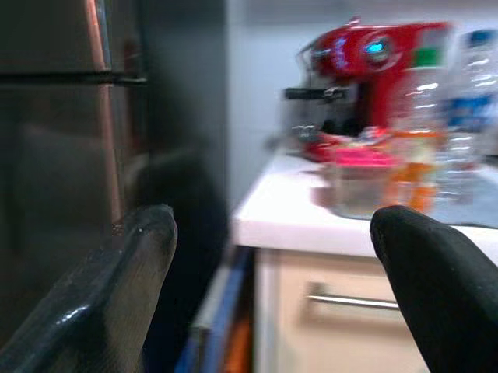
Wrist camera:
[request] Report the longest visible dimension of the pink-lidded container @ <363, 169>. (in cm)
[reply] ~8.6 cm
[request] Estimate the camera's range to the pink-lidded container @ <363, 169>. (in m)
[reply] ~0.356 m
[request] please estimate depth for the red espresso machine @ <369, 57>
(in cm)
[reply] ~57.4 cm
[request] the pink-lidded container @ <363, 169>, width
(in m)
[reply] ~0.060 m
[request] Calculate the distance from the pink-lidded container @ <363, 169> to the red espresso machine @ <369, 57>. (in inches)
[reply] ~12.5 in
